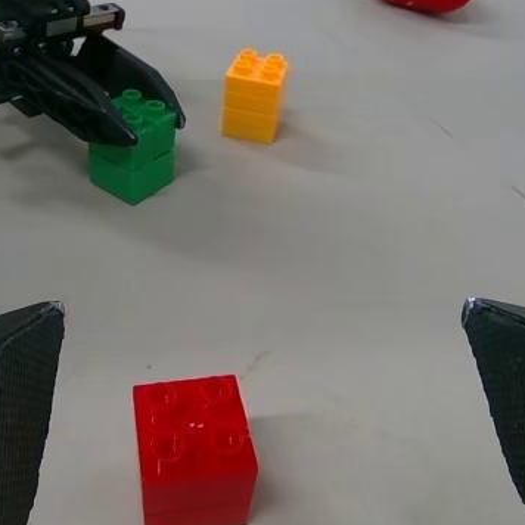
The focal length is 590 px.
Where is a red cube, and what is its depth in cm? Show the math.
Position in the image: (195, 456)
Edges: (139, 462), (254, 451)
Size in pixels = √((254 - 139)² + (462 - 451)²) = 116 px
Physical size ≈ 2.9 cm
Distance from the camera = focal length × physical size / size in pixels = 590 × 2.9 / 116 = 14.8 cm
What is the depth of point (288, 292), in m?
0.244
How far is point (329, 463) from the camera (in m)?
0.187
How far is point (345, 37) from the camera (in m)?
0.456
